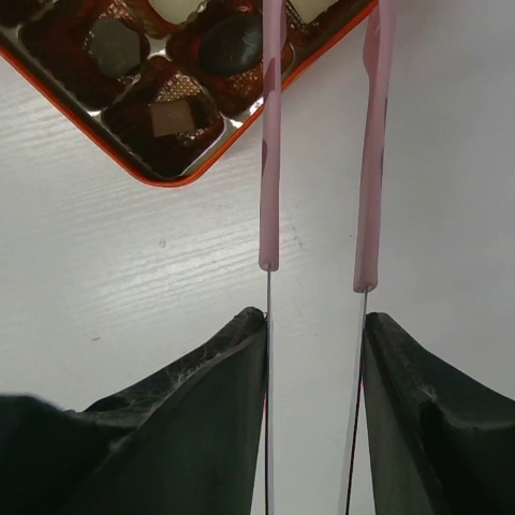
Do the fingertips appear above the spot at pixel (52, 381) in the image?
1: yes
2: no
1
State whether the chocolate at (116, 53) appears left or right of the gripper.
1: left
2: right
1
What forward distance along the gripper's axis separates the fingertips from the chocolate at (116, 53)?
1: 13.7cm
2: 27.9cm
1
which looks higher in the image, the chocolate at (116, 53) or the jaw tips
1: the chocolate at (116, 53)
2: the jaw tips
1
